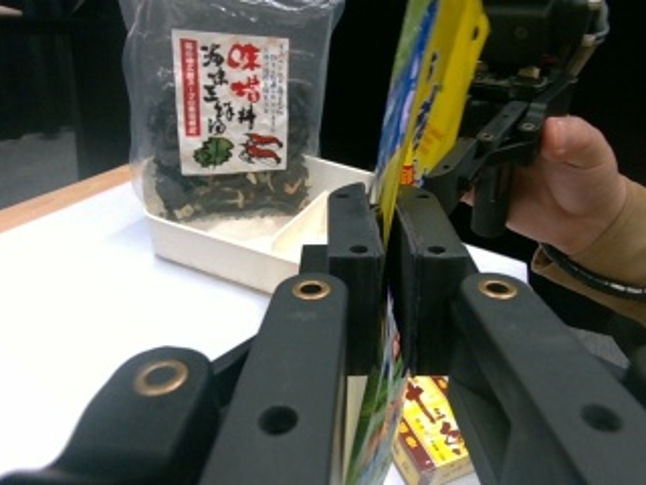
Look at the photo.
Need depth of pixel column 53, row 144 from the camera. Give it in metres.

Depth: 2.308 m.

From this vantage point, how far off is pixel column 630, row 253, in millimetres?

It's 282 mm away.

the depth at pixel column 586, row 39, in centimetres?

23.6 cm.

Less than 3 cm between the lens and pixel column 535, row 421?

no

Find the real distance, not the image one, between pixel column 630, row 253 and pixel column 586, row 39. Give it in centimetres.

14.4 cm

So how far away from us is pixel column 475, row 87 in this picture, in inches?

9.5 in or so.

